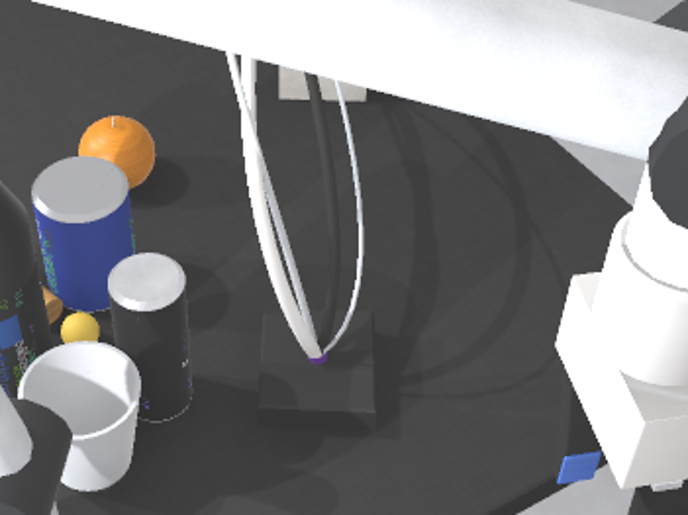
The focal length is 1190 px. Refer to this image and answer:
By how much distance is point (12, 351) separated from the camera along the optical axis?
2.597 ft

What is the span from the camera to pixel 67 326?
2.957 ft

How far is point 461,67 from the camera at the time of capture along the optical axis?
0.42 metres

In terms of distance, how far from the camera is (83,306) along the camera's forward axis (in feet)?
3.07

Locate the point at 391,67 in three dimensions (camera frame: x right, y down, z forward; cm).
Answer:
(1.6, -6.7, 42.0)

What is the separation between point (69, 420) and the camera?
0.86 meters

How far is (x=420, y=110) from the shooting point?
3.746 feet

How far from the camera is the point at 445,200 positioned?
1057mm

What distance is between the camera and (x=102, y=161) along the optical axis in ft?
2.98

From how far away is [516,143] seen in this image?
111.4 centimetres
